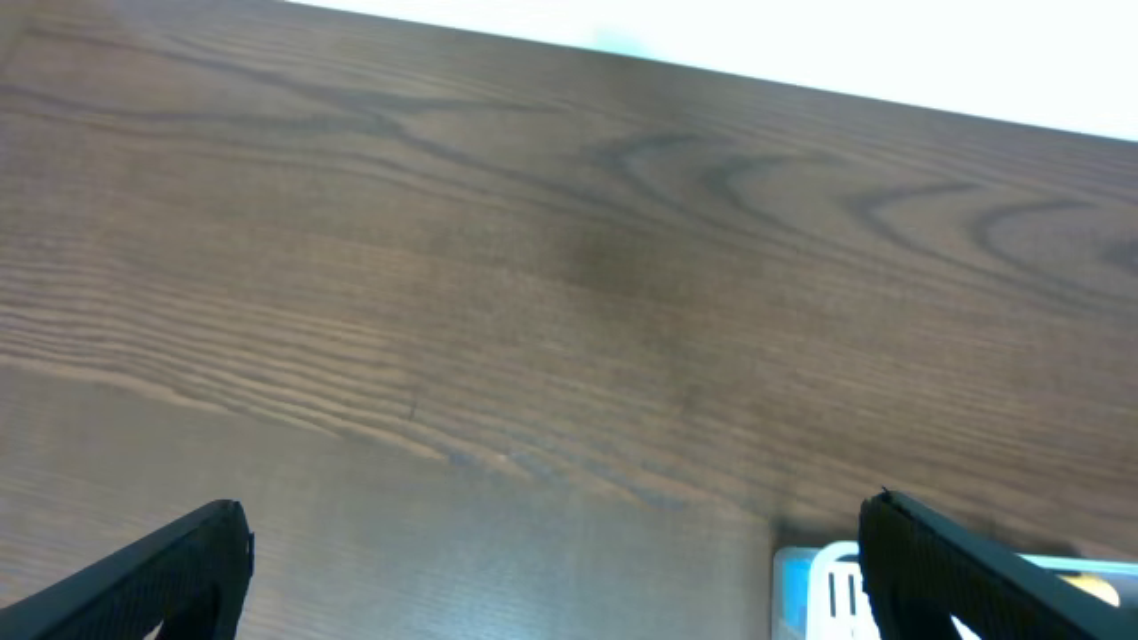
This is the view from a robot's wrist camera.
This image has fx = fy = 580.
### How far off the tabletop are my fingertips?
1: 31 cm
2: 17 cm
1

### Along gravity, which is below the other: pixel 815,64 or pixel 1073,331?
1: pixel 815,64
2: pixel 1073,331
2

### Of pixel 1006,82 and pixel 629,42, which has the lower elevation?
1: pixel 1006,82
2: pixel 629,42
2

